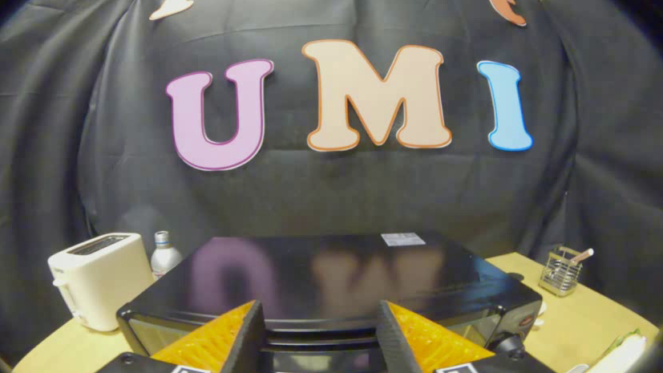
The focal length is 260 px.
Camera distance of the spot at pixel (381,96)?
58.4 cm

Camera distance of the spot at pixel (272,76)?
57.5 cm

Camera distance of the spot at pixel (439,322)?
13.8 cm

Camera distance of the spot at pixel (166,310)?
14.0 cm

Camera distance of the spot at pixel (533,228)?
66.0 cm

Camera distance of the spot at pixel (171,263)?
37.2 cm

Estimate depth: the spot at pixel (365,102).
58.4 cm

